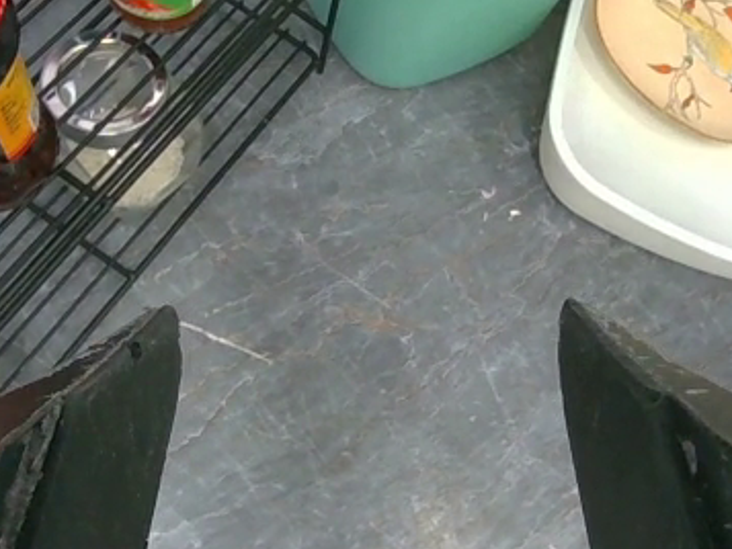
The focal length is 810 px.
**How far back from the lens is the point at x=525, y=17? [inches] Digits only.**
22.4

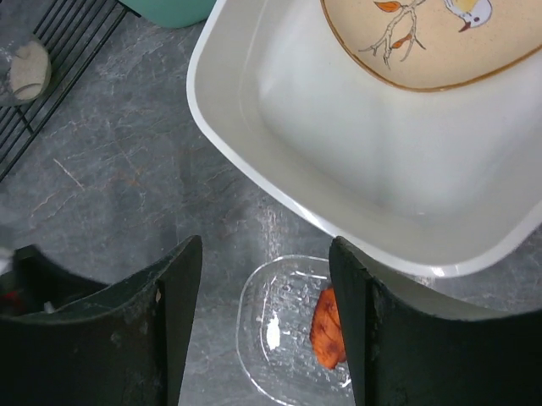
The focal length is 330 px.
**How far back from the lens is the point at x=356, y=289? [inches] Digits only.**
4.0

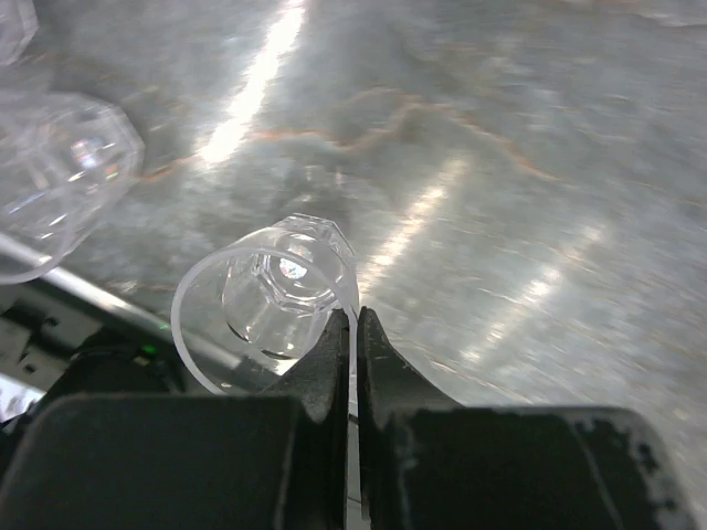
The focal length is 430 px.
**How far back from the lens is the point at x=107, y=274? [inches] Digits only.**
9.1

